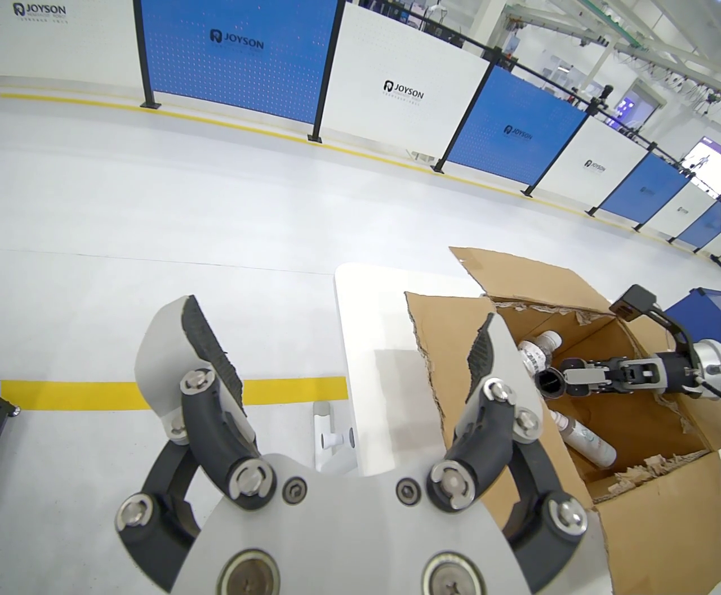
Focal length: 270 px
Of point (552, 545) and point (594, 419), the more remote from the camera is point (594, 419).
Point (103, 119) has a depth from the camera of 1.84 m.
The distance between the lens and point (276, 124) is 2.50 m.
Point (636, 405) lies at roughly 0.39 m from the camera.
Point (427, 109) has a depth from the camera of 2.53 m.
